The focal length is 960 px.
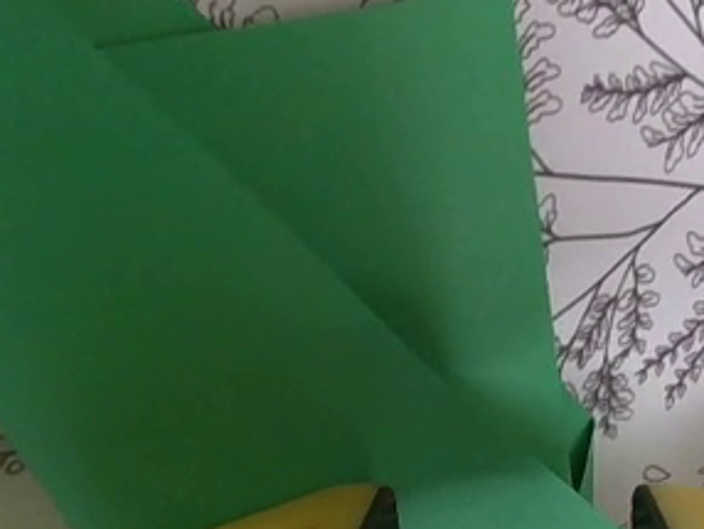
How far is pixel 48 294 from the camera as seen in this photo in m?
0.090

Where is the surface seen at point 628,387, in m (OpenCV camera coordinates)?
(0.038, 0.017, 0.130)

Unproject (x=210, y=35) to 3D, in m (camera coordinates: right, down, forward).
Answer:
(-0.013, -0.021, 0.090)

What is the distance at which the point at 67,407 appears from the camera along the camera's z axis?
0.094m

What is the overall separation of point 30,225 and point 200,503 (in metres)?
0.033

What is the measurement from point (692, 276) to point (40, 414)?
0.085 metres

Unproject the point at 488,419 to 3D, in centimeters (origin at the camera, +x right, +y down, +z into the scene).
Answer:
(1.6, 1.8, 11.5)

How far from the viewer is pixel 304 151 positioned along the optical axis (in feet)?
0.317

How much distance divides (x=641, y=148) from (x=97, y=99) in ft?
0.225

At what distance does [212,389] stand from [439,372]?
0.026 metres

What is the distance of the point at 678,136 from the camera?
0.404 ft

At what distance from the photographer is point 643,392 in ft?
0.433

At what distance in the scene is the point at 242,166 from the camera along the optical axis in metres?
0.095

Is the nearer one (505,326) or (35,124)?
(35,124)

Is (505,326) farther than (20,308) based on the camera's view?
Yes

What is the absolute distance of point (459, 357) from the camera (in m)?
0.111

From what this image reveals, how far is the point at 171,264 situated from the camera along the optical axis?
9.2 centimetres

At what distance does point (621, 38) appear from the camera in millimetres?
115

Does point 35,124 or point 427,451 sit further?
point 427,451

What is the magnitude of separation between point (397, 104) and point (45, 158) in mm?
34
